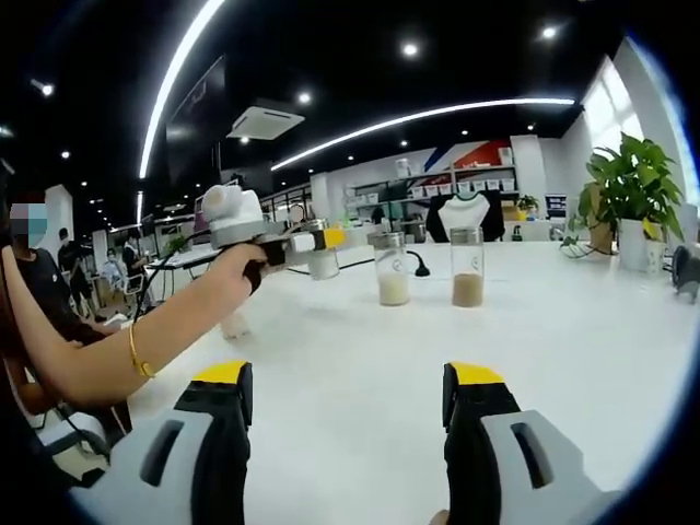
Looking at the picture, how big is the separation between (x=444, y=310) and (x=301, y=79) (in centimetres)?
319.3

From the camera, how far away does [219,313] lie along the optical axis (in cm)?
22.0

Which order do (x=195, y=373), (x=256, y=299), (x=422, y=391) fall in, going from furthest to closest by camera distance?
(x=256, y=299), (x=195, y=373), (x=422, y=391)

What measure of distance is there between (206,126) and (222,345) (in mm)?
760

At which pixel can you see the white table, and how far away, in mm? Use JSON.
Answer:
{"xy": [361, 361], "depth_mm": 240}

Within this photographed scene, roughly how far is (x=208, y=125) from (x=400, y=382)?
2.972 ft

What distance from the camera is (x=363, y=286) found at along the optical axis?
0.534 m

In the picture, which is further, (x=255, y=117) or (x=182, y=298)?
(x=255, y=117)

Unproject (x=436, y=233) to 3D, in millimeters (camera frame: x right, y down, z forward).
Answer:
(494, -161, 1201)

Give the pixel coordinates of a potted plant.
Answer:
[629,191]

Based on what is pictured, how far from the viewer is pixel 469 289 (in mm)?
323

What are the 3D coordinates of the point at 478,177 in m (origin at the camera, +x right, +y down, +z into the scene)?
(2.797, -1.811, 4.113)

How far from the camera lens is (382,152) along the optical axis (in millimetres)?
5386

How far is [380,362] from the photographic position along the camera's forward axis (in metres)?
0.233

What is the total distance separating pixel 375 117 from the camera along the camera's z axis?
370.4 cm

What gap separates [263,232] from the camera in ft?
0.857

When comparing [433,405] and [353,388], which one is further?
[353,388]

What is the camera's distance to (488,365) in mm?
184

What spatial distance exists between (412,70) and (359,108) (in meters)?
1.299
